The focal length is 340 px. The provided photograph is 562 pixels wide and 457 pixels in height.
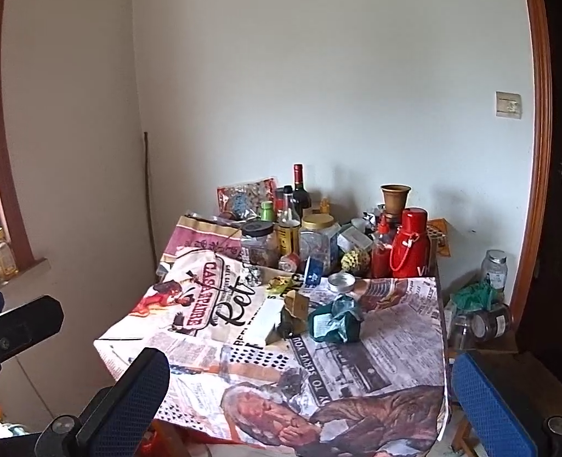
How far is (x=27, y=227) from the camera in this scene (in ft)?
2.899

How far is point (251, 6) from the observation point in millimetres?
1044

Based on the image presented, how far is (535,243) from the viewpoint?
37.29 inches

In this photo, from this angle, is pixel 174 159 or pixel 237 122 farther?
pixel 174 159

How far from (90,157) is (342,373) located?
3.779 ft

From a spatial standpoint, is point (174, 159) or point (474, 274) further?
point (174, 159)

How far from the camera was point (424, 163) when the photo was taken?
1041 millimetres

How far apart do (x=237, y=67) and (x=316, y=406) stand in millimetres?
1120

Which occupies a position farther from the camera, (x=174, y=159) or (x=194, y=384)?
(x=174, y=159)

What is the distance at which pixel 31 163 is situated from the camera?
0.884 m

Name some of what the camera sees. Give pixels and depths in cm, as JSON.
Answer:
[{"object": "small brown carton", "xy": [294, 314], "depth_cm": 69.0}]

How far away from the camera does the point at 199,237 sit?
42.25 inches

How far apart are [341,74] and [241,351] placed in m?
0.897

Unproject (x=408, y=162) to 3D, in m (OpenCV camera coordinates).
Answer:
(0.420, -0.228, 1.057)

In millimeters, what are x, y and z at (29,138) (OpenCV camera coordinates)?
(-833, -315, 861)

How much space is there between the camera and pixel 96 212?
117.6cm

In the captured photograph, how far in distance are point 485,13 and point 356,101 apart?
55.7 cm

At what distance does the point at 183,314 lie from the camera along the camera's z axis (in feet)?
2.631
